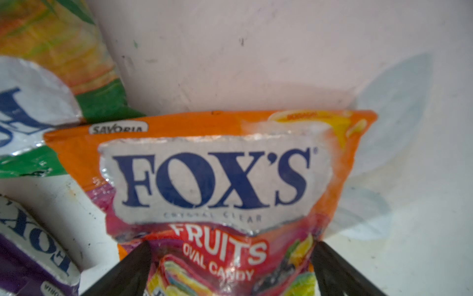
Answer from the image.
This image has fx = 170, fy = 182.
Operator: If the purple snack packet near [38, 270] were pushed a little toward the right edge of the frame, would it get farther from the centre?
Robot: no
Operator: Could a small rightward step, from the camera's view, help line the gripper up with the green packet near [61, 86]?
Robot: no
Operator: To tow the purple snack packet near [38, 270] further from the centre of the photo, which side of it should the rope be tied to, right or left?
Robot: left
